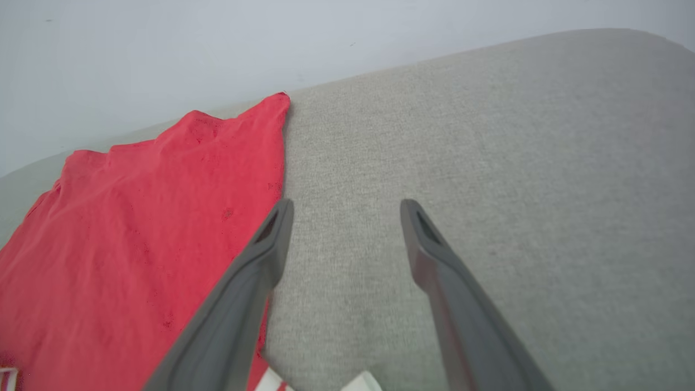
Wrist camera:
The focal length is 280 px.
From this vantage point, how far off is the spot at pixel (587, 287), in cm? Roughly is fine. about 13 cm
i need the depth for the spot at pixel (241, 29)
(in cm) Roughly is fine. about 42 cm
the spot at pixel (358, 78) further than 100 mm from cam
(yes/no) yes
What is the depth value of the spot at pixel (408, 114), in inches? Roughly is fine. about 10 in
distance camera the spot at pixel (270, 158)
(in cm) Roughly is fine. about 24 cm
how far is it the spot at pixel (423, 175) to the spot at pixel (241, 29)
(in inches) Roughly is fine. about 16 in
